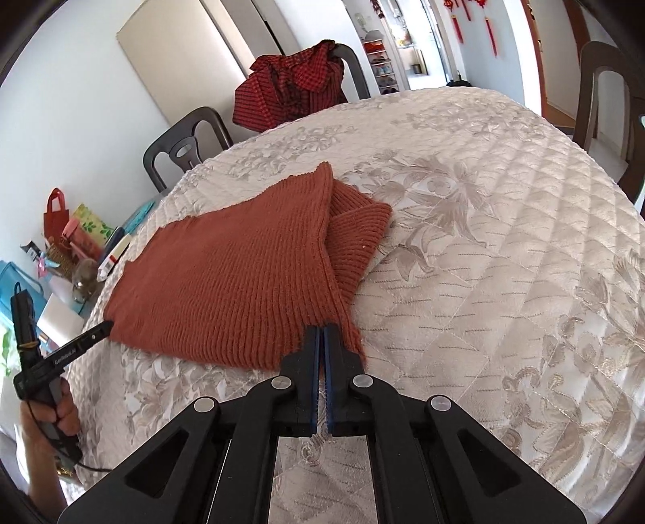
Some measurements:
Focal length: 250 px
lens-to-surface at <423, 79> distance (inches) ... 119.5
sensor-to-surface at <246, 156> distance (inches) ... 18.1
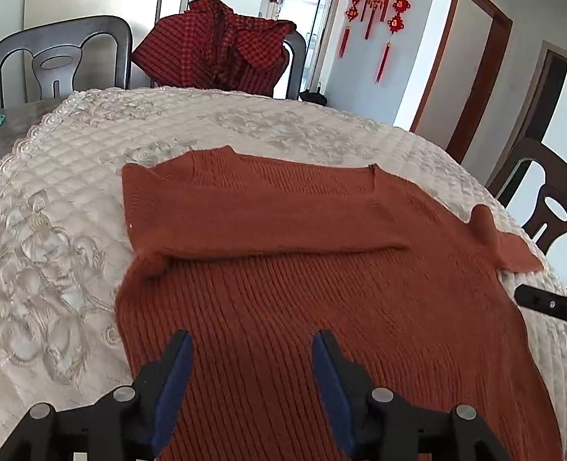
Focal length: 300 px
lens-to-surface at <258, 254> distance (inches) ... 7.8
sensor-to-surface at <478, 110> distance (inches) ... 99.0
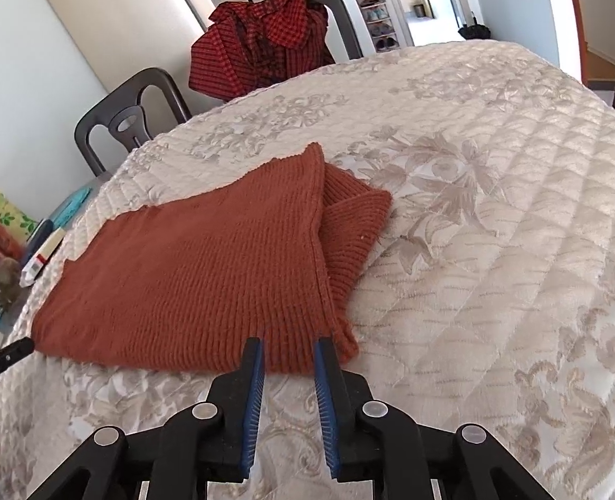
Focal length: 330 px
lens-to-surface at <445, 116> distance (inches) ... 10.8
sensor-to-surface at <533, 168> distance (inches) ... 7.4
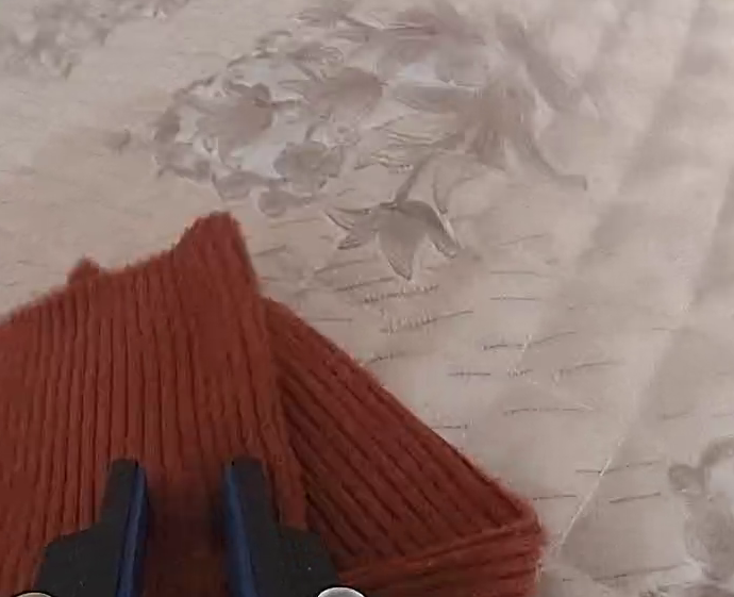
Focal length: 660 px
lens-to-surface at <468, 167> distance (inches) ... 7.4
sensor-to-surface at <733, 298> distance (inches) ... 5.5
